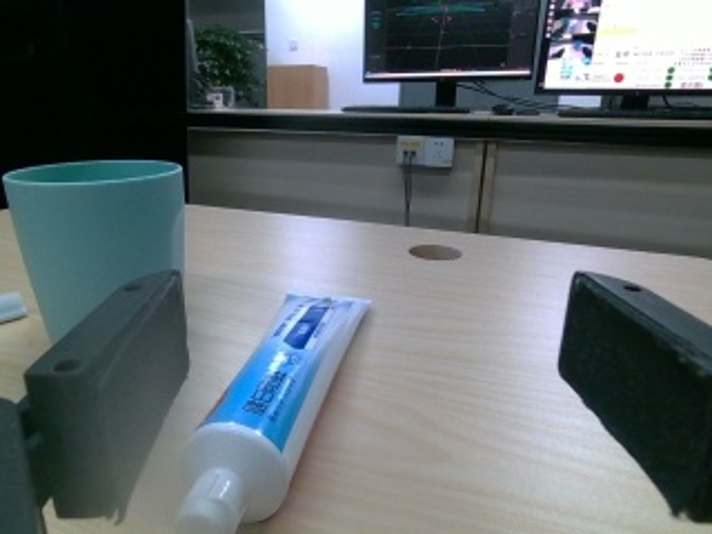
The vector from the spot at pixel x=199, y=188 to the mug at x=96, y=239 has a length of 1.61 meters.
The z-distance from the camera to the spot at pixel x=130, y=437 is 0.07 meters.
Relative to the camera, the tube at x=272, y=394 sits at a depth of 0.17 meters.
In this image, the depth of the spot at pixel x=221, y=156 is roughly 1.67 meters.
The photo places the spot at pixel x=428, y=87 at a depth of 2.04 meters.
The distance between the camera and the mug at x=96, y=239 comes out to 0.22 meters.
